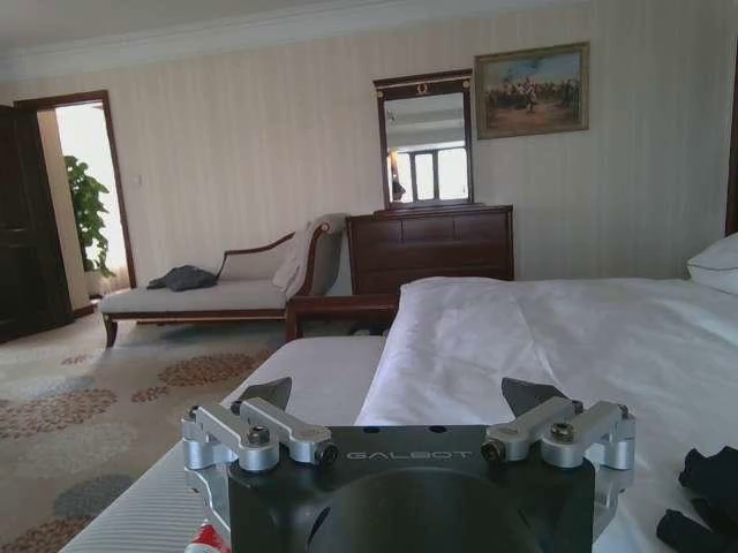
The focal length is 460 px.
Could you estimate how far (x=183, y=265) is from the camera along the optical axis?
355.6 centimetres

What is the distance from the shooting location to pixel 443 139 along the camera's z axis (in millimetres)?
3329

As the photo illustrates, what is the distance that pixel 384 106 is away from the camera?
3334 mm

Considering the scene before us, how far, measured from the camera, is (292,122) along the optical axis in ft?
11.492

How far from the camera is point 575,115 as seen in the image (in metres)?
3.180

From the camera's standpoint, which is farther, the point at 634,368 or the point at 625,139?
the point at 625,139

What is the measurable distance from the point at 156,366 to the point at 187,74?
230.4 centimetres

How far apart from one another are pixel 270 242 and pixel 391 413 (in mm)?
3162

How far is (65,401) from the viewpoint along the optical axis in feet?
7.695

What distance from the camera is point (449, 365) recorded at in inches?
34.14

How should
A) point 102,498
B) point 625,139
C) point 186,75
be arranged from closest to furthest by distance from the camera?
point 102,498, point 625,139, point 186,75

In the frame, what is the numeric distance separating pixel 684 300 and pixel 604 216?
2.298m

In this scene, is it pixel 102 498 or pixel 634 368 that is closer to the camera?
pixel 634 368

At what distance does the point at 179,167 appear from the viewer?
145.62 inches

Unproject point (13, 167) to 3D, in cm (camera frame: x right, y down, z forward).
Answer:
(-295.2, -95.0, 371.0)

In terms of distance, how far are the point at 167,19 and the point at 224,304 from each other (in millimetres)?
2184

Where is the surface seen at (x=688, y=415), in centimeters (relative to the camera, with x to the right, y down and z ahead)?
(43.3, 18.1, 61.7)

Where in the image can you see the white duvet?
[542,347]
